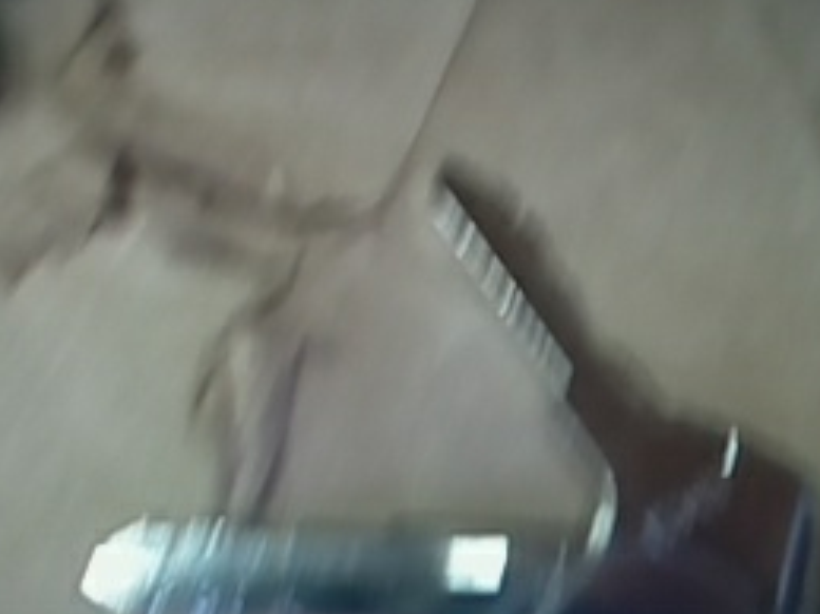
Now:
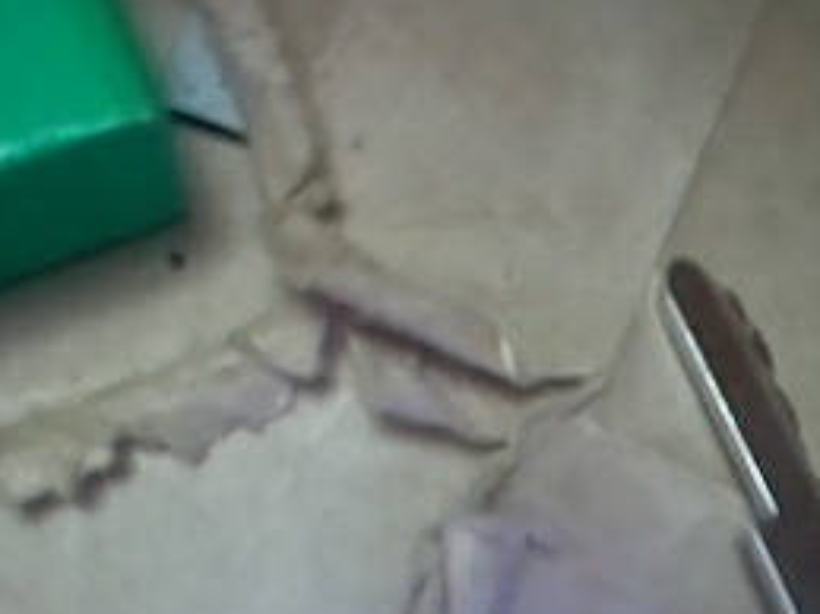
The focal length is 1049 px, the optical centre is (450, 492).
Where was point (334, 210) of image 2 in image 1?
[123, 53]
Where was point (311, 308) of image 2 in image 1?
[104, 144]
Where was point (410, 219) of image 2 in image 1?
[201, 60]
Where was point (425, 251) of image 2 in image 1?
[216, 90]
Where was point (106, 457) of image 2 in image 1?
out of view
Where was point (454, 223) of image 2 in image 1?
[243, 62]
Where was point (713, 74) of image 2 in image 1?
out of view
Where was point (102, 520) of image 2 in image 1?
out of view
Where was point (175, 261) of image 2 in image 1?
out of view
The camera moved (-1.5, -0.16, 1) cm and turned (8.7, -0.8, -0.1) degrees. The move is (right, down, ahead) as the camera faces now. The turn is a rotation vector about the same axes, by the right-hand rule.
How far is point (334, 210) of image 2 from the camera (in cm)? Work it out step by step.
In image 1: (123, 53)
Lens distortion: too large to triangulate
Depth by eye ~ 7.2 cm
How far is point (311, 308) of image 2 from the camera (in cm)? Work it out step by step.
In image 1: (104, 144)
Lens distortion: small
With the camera's turn undone = (104, 144) rotated by (-8.7, 0.8, 0.1) degrees = (133, 314)
Shift in x = 133 - 311 = -178 px
Pixels from centre = 133 - 450 = -317 px
Depth = (focal length * move right - pixels from centre * move ahead) / shift = (1049 * (-1.5) - (-317) * 1) / (-178) = (-1573.5 - (-317)) / (-178) = -1256.5 / (-178) = 7.1 cm
